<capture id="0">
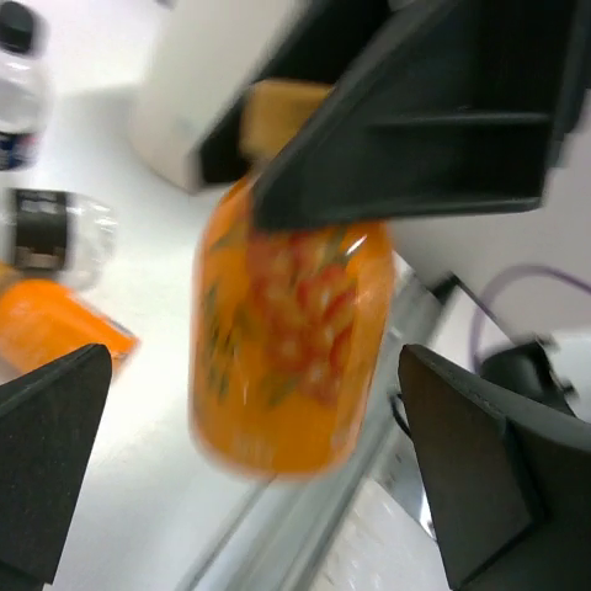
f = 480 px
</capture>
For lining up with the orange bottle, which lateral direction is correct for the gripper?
left

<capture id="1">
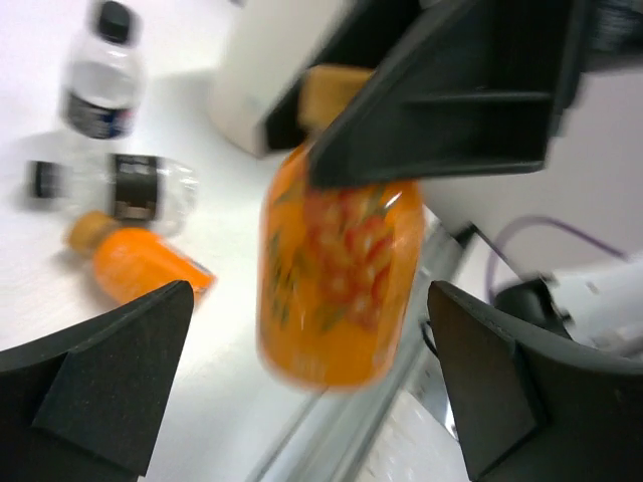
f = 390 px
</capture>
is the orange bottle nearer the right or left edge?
left

